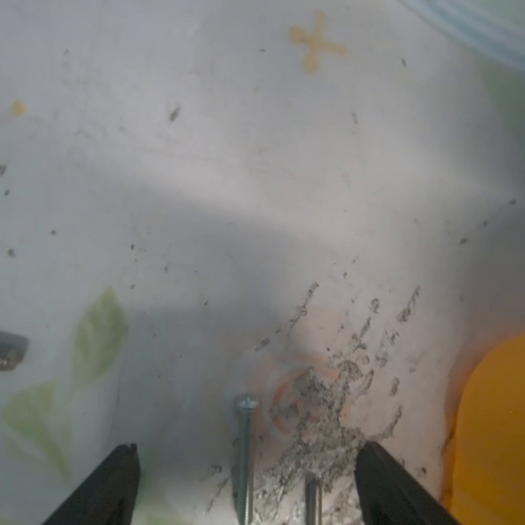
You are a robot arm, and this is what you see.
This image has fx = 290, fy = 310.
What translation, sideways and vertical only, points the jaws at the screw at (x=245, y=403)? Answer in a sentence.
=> For a straight-on approach to the screw at (x=245, y=403), shift the end effector 0.000 m to the left and 0.001 m up.
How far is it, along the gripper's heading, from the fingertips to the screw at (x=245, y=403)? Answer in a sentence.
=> The gripper's remaining advance to be level with the screw at (x=245, y=403) is 0.016 m.
